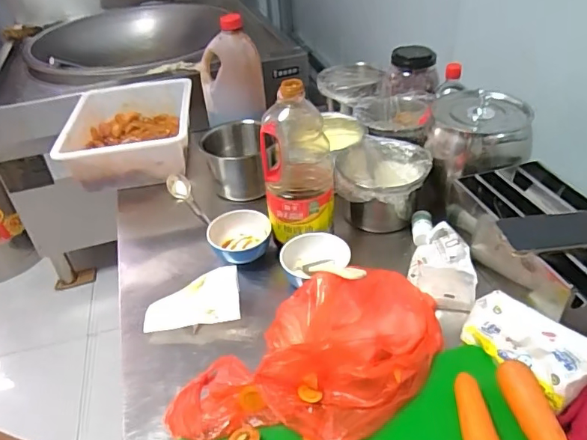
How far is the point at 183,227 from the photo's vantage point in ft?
3.287

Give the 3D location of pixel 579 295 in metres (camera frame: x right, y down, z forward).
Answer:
(0.358, 0.095, 0.605)

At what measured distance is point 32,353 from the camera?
1.613 meters

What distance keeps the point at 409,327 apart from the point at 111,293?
149.0 centimetres

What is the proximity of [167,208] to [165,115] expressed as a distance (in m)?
0.328

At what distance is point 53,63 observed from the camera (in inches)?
62.37

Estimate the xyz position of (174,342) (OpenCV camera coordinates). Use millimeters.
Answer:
(-174, 180, 709)

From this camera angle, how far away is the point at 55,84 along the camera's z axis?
1.631 metres

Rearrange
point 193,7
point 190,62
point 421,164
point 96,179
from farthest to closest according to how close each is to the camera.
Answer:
point 193,7 → point 190,62 → point 96,179 → point 421,164

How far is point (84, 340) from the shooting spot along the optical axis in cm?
162.8

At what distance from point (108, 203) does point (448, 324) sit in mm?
1332

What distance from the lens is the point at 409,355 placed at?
59.7cm

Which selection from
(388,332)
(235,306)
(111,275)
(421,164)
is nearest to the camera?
(388,332)

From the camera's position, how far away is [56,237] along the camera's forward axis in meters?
1.731

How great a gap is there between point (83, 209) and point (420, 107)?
4.081 ft

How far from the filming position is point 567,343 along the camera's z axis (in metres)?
0.550

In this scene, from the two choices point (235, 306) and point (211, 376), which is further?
point (235, 306)

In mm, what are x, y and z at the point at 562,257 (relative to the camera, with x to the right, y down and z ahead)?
(350, 48, 630)

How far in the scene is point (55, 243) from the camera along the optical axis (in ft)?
5.694

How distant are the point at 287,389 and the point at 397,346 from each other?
0.482 feet

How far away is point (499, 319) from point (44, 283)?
5.833ft

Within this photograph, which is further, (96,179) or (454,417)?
(96,179)

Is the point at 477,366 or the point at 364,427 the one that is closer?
the point at 364,427
